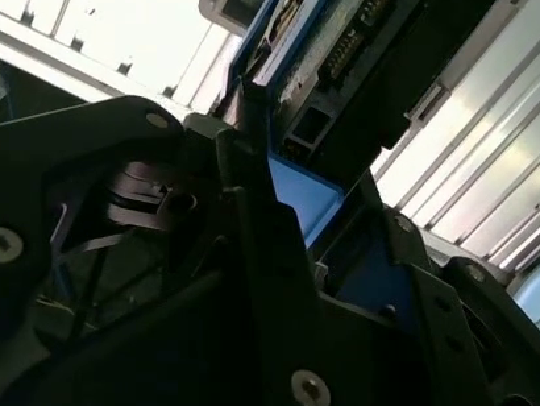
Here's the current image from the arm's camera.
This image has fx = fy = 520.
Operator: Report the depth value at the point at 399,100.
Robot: 0.126 m
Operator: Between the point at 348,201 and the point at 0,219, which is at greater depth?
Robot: the point at 348,201
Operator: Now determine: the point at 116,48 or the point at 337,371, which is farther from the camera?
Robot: the point at 116,48
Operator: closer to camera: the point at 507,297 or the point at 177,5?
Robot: the point at 507,297
